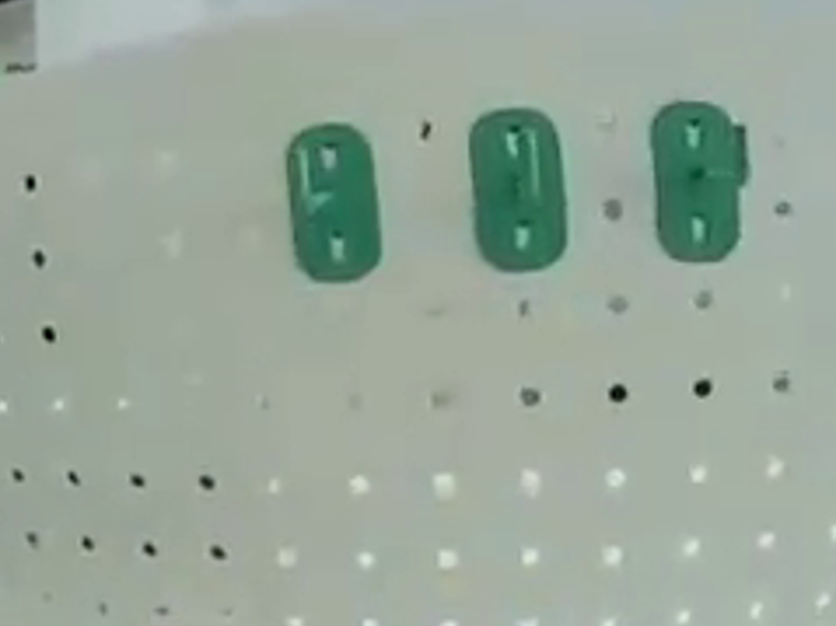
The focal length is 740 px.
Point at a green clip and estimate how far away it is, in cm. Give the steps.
Position in the image: (515, 141)
Opposite edges: (514, 109), (523, 270)
Span in the image = sqrt((523 - 514)^2 + (270 - 109)^2) = 161 px
Real span ≈ 4.5 cm
Depth = focal length * real span / span in the image = 740 * 4.5 / 161 = 20.7 cm
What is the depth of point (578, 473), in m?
0.206
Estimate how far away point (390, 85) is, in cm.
19.8
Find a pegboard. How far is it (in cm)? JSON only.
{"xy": [57, 456], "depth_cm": 24.9}
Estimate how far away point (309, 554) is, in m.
0.232
